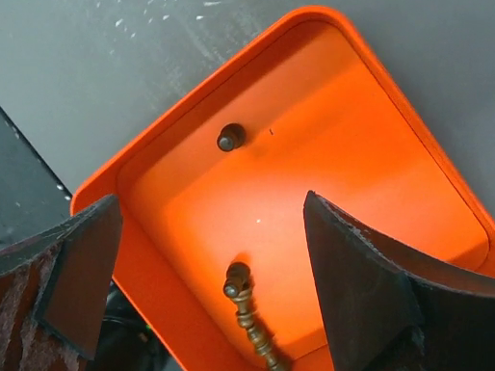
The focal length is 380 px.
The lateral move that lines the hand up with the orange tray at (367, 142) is 0.091 m to the right.
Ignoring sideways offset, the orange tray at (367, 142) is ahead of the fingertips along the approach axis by 0.070 m.
